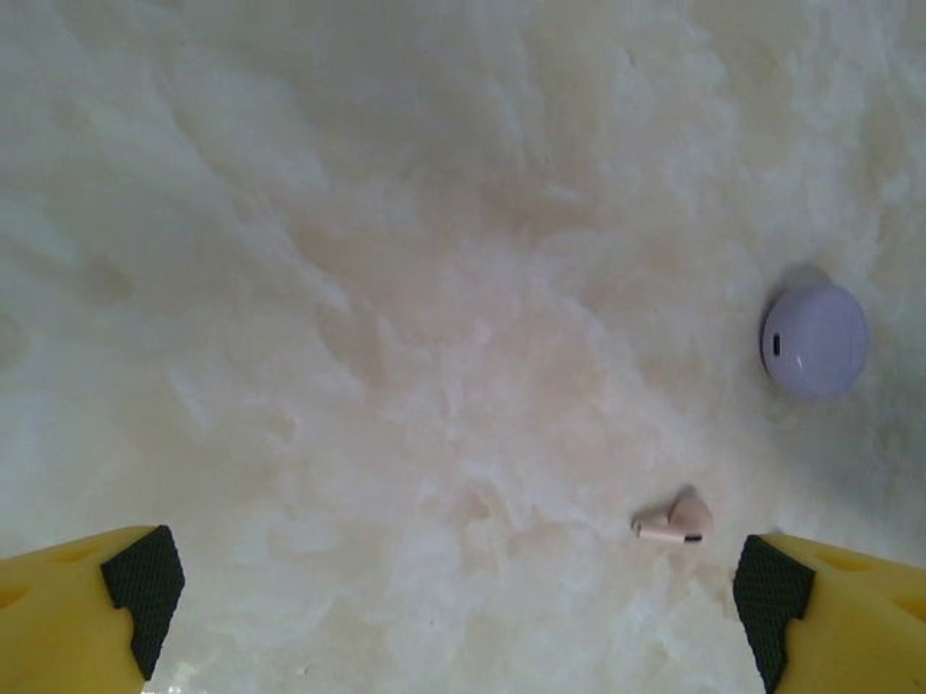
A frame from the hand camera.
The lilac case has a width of 4.9 centimetres.
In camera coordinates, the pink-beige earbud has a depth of 21.5 centimetres.
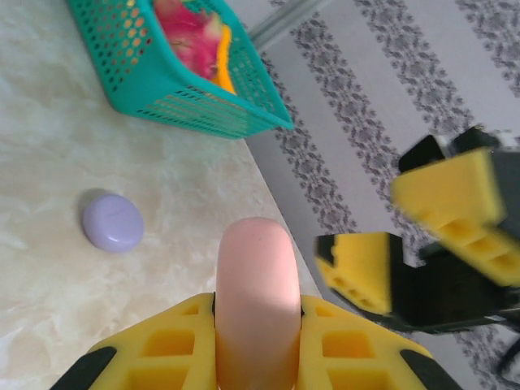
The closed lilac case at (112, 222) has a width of 4.7 centimetres.
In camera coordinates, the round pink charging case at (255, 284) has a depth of 7.1 centimetres.
